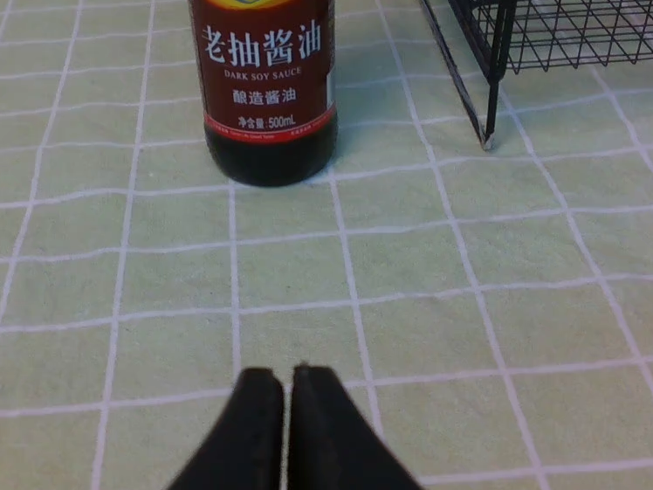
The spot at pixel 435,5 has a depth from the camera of 49.6 cm.
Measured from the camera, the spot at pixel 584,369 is 29.2 cm away.
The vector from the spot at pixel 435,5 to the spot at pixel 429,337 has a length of 26.9 cm.
